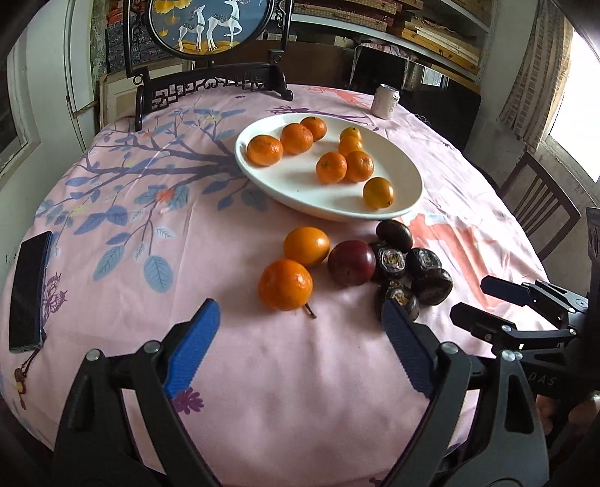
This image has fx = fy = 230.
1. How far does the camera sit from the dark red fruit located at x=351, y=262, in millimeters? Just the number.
179
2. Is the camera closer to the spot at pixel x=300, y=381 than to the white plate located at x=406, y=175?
yes
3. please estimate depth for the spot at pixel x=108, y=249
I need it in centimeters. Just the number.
18.0
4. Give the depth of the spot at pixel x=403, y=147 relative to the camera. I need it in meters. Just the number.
0.410
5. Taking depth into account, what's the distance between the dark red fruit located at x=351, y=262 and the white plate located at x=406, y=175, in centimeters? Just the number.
20.0
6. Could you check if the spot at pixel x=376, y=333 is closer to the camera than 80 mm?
no
